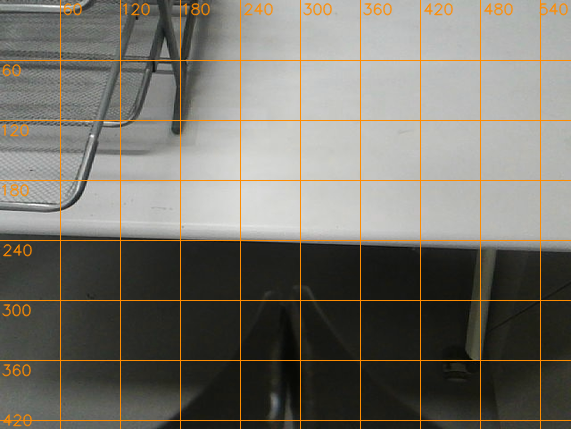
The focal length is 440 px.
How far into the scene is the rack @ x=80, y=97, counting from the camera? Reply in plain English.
It's 49.5 centimeters away.

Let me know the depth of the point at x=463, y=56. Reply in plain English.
It's roughly 53.2 centimeters from the lens.

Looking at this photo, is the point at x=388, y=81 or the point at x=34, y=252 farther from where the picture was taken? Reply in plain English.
The point at x=34, y=252.

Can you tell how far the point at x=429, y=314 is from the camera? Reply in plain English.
Depth: 111.5 centimeters.

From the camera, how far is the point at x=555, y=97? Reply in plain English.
About 50.1 centimeters.

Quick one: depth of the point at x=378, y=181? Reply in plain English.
Roughly 44.7 centimeters from the viewpoint.

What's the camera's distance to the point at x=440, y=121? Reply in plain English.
The camera is 48.4 centimeters from the point at x=440, y=121.

